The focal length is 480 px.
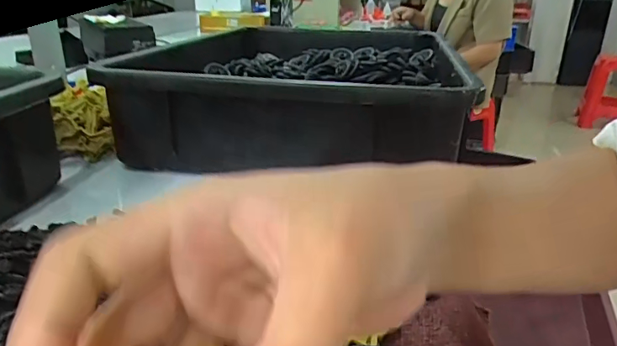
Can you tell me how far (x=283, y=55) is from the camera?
86.2cm

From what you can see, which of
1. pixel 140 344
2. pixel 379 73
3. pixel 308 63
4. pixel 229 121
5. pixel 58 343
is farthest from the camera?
pixel 308 63

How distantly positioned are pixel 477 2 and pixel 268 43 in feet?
3.41

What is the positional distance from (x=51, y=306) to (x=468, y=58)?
5.692 ft

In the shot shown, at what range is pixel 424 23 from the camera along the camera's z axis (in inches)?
73.09

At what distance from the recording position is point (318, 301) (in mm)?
118

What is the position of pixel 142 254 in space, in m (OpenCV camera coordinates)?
(-0.044, 0.022, 0.129)

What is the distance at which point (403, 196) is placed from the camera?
0.490ft

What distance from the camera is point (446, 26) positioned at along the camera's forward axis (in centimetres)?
153.0

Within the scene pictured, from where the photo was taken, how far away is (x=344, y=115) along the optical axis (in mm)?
401

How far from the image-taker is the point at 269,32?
0.87 meters

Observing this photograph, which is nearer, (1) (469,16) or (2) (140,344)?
(2) (140,344)

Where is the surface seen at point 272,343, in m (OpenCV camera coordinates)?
(-0.009, 0.041, 0.117)

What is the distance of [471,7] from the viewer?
1.61m

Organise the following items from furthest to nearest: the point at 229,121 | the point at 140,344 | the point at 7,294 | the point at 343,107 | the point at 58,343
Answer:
the point at 229,121, the point at 343,107, the point at 7,294, the point at 140,344, the point at 58,343

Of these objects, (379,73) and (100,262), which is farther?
(379,73)

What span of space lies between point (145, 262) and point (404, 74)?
553 mm

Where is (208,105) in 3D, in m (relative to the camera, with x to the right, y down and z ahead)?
(-0.089, -0.060, 0.429)

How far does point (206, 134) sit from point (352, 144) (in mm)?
137

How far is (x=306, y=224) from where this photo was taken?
128 mm

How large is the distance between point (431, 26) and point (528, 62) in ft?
2.36

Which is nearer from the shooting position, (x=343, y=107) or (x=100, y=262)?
(x=100, y=262)

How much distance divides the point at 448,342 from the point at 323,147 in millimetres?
221
